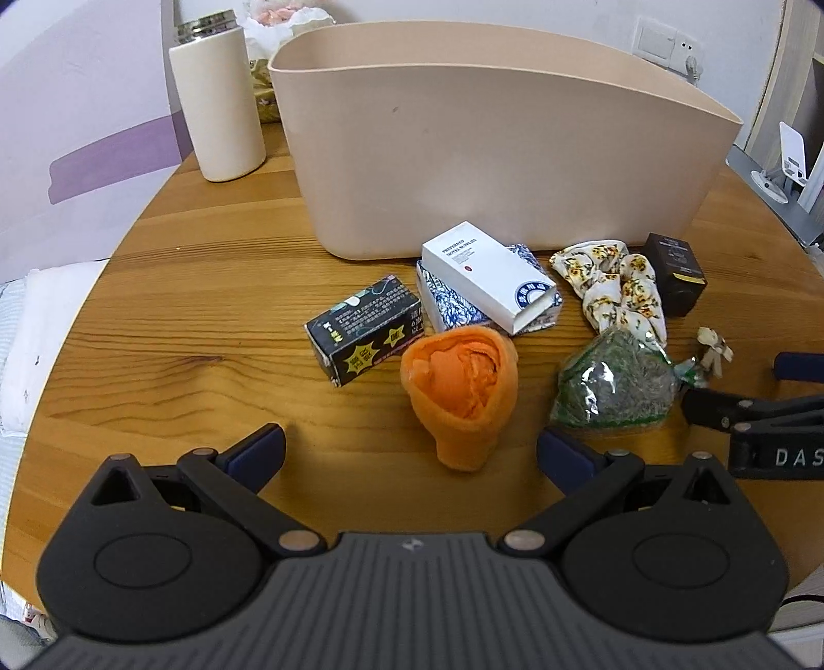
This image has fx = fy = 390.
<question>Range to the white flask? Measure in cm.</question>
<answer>20.8</answer>
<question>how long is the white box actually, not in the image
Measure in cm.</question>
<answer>6.1</answer>
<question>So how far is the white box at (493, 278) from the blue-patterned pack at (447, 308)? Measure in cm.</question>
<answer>2.5</answer>
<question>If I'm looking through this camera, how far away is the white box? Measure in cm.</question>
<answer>16.4</answer>
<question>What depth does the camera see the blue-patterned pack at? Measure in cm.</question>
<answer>17.3</answer>
